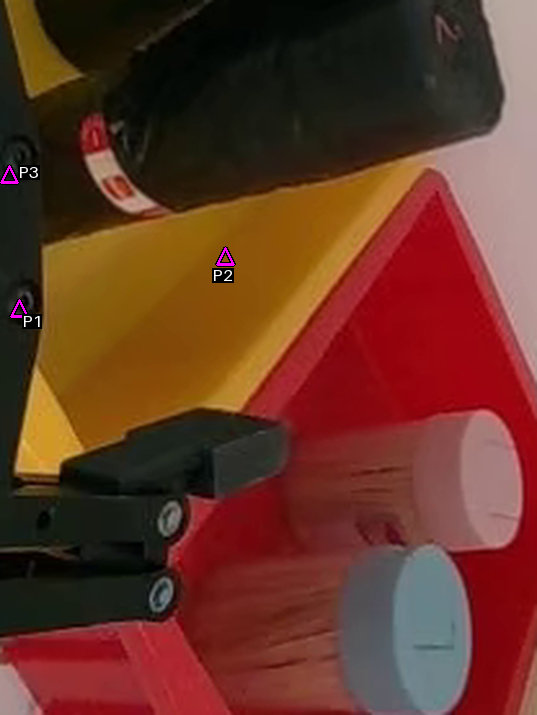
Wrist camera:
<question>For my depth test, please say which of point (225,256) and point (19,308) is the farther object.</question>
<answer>Point (225,256) is farther.</answer>
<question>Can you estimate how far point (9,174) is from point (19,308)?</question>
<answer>It comes to 1.6 cm.</answer>
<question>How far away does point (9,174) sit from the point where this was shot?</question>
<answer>I'd say 11.7 cm.</answer>
